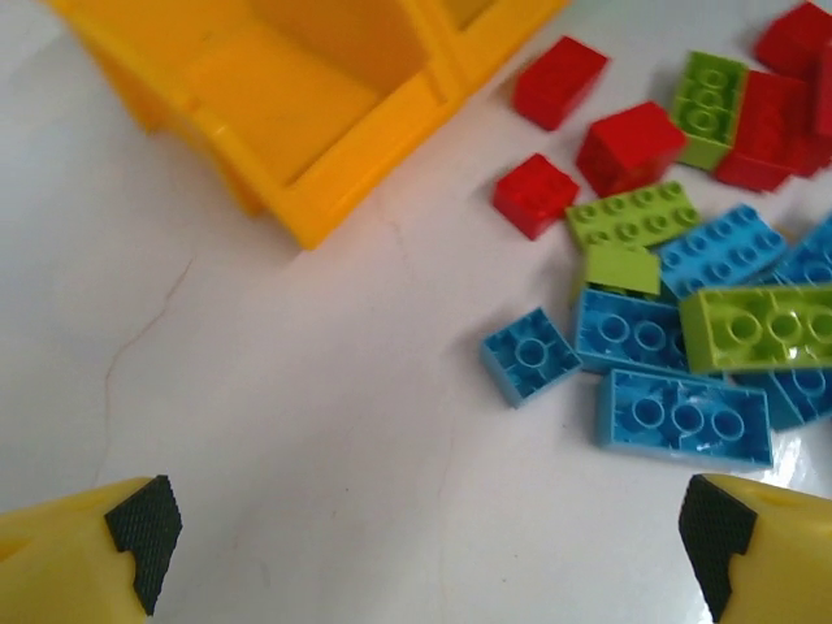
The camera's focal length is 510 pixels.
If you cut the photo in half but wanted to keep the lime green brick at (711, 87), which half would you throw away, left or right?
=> left
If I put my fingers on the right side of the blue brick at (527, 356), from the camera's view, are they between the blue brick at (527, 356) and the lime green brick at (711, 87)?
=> yes
